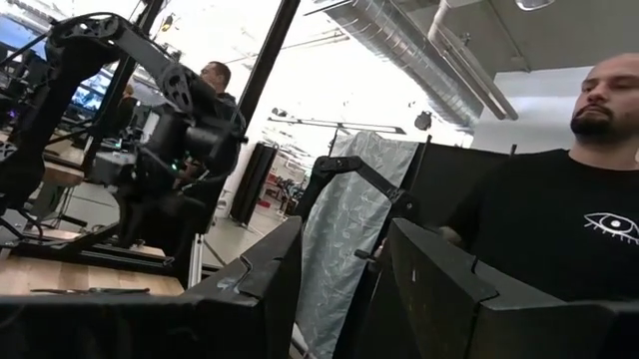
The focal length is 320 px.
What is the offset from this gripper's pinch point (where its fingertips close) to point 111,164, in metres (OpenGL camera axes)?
(-0.288, 0.044, -0.315)

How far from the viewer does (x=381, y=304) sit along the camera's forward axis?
6.909 ft

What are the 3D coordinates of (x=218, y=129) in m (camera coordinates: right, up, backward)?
(-0.154, 0.080, -0.481)

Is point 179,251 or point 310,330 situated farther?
point 310,330

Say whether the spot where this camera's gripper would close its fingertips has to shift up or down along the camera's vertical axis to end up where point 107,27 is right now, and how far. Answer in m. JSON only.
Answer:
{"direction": "up", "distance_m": 0.278}

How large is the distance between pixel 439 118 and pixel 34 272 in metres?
3.794

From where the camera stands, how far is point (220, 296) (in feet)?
0.195

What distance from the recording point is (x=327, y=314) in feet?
7.647

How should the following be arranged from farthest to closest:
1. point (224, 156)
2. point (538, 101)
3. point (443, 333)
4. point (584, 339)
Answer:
point (538, 101) → point (224, 156) → point (443, 333) → point (584, 339)

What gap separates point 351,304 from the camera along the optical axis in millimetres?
2326

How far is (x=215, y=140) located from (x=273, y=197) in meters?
4.879

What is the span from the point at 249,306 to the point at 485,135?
332.3 centimetres

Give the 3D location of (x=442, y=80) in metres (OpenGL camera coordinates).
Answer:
(1.210, 1.024, -3.217)

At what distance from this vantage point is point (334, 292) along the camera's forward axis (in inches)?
91.46

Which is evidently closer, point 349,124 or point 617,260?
point 617,260

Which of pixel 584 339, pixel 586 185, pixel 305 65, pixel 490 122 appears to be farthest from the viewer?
pixel 305 65

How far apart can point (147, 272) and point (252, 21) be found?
4462 millimetres

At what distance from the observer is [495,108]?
2.841 m

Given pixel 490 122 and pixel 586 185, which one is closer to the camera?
pixel 586 185

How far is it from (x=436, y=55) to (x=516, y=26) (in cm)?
72.9

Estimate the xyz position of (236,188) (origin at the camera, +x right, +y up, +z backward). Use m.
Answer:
(-1.518, -0.111, -5.748)

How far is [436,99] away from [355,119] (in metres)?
1.348

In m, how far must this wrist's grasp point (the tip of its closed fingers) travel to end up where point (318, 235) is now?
2.578

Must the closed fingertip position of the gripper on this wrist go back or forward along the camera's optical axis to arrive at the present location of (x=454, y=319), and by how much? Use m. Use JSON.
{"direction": "back", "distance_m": 0.043}

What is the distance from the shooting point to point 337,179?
8.755 ft

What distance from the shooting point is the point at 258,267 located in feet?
0.233

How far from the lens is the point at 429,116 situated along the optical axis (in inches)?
149.47
